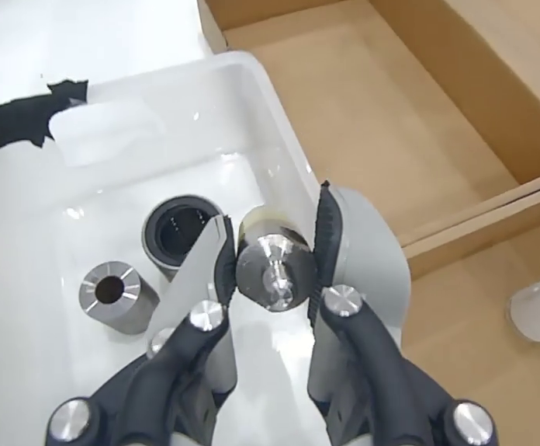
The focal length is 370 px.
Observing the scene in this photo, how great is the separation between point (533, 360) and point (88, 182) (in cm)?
37.3

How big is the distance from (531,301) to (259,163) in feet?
0.766

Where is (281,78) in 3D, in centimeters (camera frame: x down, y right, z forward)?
(-14.8, 0.8, 38.0)

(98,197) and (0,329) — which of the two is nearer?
(0,329)

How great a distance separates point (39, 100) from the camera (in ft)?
0.776

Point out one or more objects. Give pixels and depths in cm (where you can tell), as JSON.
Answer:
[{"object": "short silver metal cylinder", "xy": [270, 274]}, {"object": "clear plastic bin", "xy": [282, 120]}, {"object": "bore", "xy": [113, 295], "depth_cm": 24.6}]

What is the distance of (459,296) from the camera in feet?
0.925

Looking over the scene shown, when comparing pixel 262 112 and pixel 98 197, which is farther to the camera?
pixel 98 197

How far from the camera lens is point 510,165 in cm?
32.6

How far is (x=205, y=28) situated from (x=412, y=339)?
14.04 inches

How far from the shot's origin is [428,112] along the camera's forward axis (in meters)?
0.360

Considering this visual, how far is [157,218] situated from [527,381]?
28.4 centimetres

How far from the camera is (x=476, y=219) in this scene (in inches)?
9.28

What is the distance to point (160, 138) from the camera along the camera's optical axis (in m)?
0.295

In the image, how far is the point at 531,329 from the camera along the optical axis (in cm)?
25.1

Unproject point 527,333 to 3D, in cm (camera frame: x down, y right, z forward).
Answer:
(8.1, 18.6, 25.6)

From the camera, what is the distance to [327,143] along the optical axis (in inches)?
13.49

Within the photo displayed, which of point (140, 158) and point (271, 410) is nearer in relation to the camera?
point (271, 410)
